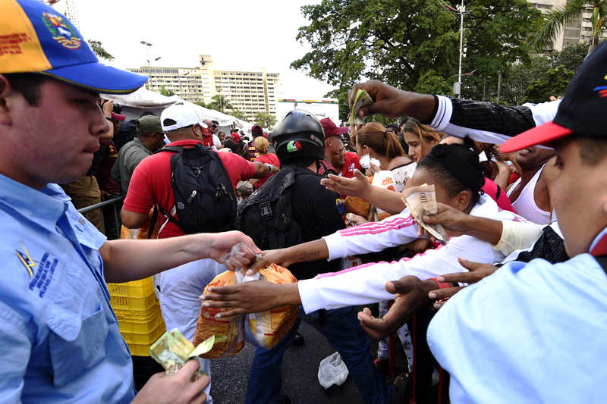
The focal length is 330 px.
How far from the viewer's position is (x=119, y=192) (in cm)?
489

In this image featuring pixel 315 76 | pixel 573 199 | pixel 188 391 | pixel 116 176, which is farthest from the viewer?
pixel 315 76

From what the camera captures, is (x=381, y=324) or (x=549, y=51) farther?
(x=549, y=51)

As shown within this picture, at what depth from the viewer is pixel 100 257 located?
1283mm

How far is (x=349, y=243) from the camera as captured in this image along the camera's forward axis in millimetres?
2109

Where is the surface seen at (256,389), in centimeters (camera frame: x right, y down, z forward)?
(-32, 127, 225)

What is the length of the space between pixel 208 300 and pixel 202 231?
1.17 meters

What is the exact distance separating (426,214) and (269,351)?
1.40 meters

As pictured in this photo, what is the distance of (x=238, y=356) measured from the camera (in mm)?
3342

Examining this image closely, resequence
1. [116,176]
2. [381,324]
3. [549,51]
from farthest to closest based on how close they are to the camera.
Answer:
[549,51]
[116,176]
[381,324]

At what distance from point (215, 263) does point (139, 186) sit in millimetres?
846

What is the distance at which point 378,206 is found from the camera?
2.57m

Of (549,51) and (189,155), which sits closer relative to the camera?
(189,155)

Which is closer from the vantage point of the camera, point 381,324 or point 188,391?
point 188,391

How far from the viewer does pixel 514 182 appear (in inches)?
122

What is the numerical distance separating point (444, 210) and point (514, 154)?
6.00ft

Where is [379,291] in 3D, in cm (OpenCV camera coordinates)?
(38, 45, 167)

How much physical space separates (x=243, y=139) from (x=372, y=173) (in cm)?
1181

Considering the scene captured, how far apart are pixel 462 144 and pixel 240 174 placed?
189 centimetres

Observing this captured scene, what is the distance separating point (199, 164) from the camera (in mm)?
2730

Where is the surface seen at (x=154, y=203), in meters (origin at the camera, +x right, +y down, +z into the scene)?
(-1.20, 0.01, 2.67)

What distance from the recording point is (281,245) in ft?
7.32

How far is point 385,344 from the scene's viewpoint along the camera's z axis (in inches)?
125
